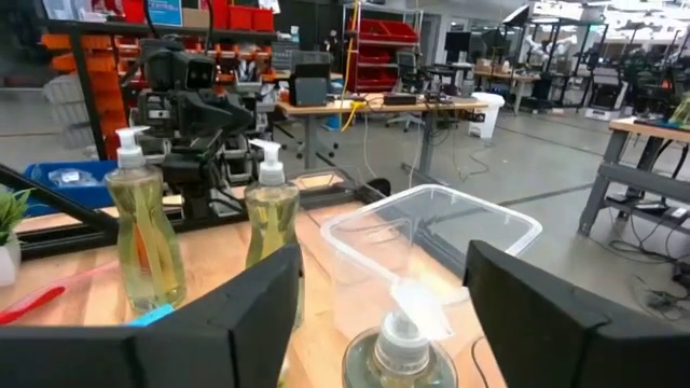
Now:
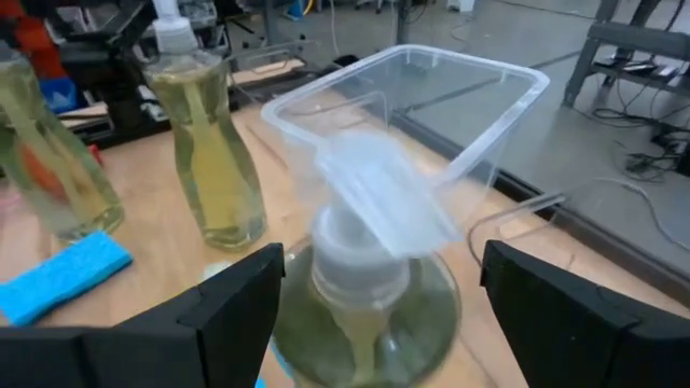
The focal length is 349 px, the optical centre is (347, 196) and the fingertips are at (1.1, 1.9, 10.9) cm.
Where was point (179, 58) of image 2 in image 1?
[271, 189]
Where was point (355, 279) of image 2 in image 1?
[401, 355]
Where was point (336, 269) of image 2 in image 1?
[391, 348]
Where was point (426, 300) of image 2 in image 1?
[435, 373]
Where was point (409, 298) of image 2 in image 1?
[428, 371]
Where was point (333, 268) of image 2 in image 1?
[389, 347]
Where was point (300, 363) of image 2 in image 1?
out of view
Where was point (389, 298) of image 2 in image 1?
[416, 369]
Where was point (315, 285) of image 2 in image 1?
[375, 356]
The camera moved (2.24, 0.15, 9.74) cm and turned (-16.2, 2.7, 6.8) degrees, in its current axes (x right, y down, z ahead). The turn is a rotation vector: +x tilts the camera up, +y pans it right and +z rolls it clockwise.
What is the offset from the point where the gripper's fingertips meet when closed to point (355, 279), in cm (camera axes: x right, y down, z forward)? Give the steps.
In image 1: (401, 355)
Lens distortion: small
With the camera's turn undone = (401, 355) rotated by (16.2, -2.7, -6.8) degrees = (392, 241)
Parallax in y = 241 - 279 = -38 px
Pixels from centre = 241 - 196 = 45 px
Depth = (focal length × move down - pixels from centre × move ahead) / parallax = (349 × 0.15 - 45 × 9.74) / (-38) = (52.35 - 438.3) / (-38) = -385.95 / (-38) = 10.2 cm
Right of the camera = (x - centre x) × depth / focal length = (355 - 347) × 10.2 / 349 = 0.2 cm
Down from the camera = (y - centre y) × depth / focal length = (279 - 196) × 10.2 / 349 = 2.4 cm
From the fingertips = (right, down, depth) - fingertips = (0.2, 2.4, 10.2) - (1.1, 1.9, 10.9) = (-0.9, 0.5, -0.7) cm
Between the fingers? yes
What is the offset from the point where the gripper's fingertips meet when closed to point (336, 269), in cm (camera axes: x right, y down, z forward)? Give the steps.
In image 1: (391, 348)
Lens distortion: small
With the camera's turn undone = (391, 348) rotated by (16.2, -2.7, -6.8) degrees = (382, 236)
Parallax in x = 382 - 336 = 46 px
Pixels from centre = 382 - 347 = 35 px
Depth = (focal length × move right - pixels from centre × move ahead) / parallax = (349 × 2.24 - 35 × 9.74) / 46 = (781.76 - 340.9) / 46 = 440.86 / 46 = 9.6 cm
Right of the camera = (x - centre x) × depth / focal length = (336 - 347) × 9.6 / 349 = -0.3 cm
Down from the camera = (y - centre y) × depth / focal length = (269 - 196) × 9.6 / 349 = 2.0 cm
From the fingertips = (right, down, depth) - fingertips = (-0.3, 2.0, 9.6) - (1.1, 1.9, 10.9) = (-1.4, 0.1, -1.3) cm
Between the fingers? yes
